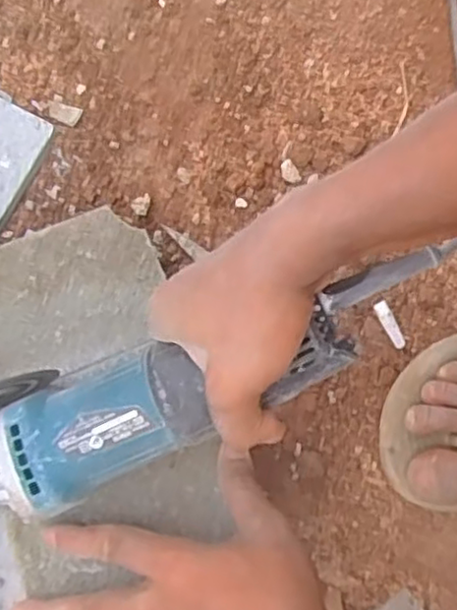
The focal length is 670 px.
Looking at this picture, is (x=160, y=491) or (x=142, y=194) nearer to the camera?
(x=160, y=491)

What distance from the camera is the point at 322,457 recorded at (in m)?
0.518

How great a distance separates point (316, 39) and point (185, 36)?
4.24 inches

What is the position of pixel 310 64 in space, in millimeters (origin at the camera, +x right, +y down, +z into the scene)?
(66, -195, 527)

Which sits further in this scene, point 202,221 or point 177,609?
point 202,221

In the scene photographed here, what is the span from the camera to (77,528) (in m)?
0.434

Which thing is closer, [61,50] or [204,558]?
[204,558]

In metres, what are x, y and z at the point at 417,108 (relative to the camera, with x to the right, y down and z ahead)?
(0.153, -0.158, 0.521)

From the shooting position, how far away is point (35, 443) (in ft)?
1.248

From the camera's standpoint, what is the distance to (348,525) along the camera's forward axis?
50.1cm

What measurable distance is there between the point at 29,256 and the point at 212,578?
0.811ft

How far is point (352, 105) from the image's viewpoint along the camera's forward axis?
51.9 centimetres

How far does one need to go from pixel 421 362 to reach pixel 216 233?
0.188m

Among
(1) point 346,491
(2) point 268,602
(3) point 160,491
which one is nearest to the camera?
(2) point 268,602

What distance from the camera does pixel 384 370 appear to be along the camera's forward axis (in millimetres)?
505

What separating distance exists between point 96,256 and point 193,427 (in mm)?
173

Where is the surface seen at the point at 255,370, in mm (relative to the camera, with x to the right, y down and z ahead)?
(13, 30, 327)

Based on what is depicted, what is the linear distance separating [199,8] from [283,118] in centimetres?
11.5

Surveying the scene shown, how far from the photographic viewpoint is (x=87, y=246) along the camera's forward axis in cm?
48.9

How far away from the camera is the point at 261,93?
0.531 meters

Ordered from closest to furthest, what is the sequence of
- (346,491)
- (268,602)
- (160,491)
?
(268,602), (160,491), (346,491)

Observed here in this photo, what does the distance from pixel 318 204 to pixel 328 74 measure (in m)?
0.271

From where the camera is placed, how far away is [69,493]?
386 millimetres
